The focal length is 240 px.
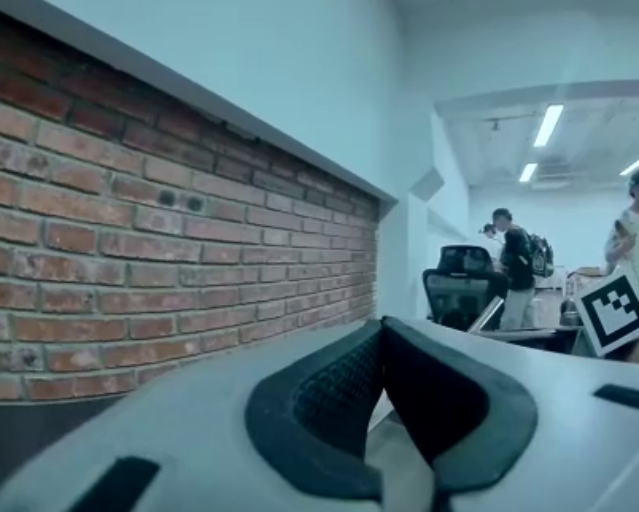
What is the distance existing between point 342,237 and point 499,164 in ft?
14.925

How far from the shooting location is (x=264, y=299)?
0.794 metres

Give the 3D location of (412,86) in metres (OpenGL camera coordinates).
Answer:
(0.627, 1.188, -1.332)

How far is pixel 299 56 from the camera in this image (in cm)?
60.6

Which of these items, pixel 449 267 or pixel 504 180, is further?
pixel 504 180

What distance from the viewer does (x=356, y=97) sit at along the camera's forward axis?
88.7 centimetres

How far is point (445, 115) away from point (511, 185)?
4.140 metres

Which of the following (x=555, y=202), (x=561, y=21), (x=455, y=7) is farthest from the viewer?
(x=555, y=202)

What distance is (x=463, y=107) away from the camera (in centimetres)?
125.7

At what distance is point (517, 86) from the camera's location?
916 mm

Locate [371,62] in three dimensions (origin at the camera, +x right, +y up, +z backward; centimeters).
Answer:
(23.1, 99.1, -96.6)

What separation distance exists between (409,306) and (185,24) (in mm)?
1487

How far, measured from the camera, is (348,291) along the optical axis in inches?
46.44

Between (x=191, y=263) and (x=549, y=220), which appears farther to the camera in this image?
(x=549, y=220)

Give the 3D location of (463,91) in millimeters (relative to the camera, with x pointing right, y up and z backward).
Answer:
(913, 1052, -1132)

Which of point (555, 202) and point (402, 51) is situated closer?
point (402, 51)

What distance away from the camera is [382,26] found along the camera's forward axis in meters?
1.035

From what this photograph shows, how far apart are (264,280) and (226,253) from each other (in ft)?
0.534

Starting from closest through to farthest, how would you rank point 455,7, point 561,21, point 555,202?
point 561,21
point 455,7
point 555,202

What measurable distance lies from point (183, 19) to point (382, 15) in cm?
144.8

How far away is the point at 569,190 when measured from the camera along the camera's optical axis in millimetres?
3255

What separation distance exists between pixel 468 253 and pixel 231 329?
1203 millimetres

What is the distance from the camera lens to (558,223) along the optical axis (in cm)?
351.3
